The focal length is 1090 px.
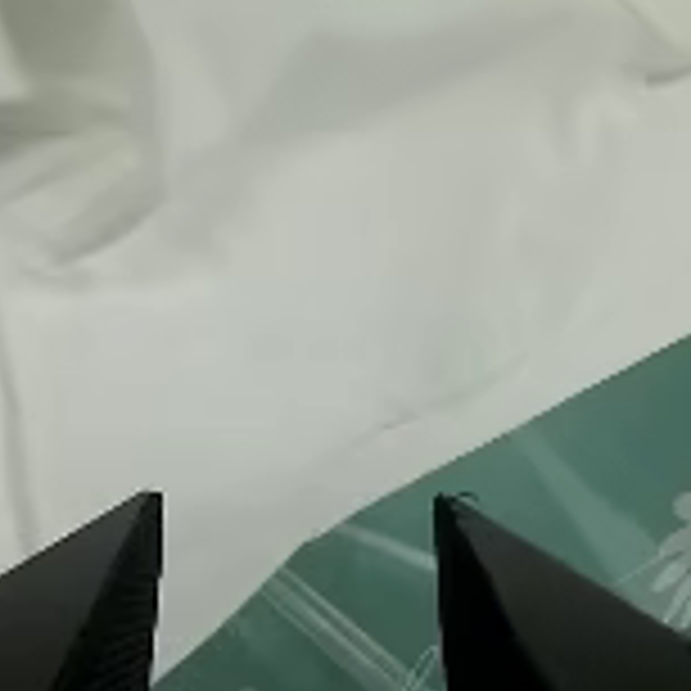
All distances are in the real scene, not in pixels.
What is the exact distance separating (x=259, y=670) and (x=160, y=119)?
0.177 m

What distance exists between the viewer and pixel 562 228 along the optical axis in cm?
35.2

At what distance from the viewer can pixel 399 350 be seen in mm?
323

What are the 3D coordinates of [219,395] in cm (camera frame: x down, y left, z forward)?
(1.3, 3.3, 28.4)

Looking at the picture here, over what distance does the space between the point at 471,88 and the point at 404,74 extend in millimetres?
26

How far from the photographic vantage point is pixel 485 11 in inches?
11.60

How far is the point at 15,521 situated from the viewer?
0.844ft

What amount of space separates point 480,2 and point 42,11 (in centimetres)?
12.5

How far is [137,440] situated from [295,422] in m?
0.051

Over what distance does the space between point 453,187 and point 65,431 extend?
0.130m

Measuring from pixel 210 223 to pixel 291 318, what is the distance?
0.040 metres

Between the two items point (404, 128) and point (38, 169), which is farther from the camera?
point (404, 128)

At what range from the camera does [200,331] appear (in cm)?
27.2

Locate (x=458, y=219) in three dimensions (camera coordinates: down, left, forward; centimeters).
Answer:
(-3.7, -3.3, 31.9)

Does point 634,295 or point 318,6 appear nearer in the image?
point 318,6

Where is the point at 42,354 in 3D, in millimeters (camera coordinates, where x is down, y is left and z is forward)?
(2, 69, 245)

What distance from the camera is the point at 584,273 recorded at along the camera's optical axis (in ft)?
1.213

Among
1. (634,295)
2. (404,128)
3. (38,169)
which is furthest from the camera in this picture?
(634,295)

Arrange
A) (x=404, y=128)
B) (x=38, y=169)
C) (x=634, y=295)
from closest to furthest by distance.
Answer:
1. (x=38, y=169)
2. (x=404, y=128)
3. (x=634, y=295)

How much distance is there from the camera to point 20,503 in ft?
0.840

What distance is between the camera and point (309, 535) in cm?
32.6

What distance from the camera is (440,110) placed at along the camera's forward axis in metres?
0.298

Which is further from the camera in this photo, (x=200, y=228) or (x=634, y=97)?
(x=634, y=97)
